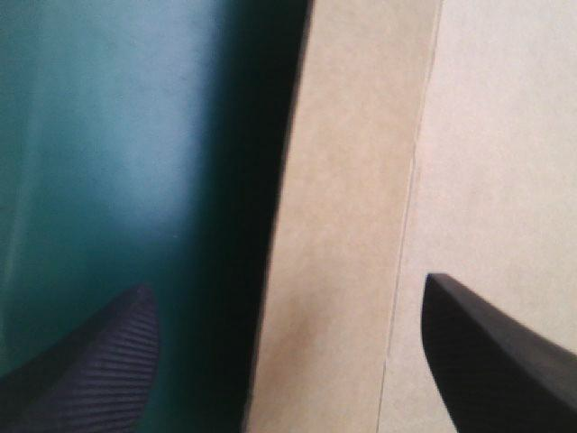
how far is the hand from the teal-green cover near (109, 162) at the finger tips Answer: 7.9 cm
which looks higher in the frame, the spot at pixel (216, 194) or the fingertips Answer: the spot at pixel (216, 194)
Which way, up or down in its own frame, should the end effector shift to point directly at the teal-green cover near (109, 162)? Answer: up
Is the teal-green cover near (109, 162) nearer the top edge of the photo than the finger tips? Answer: yes
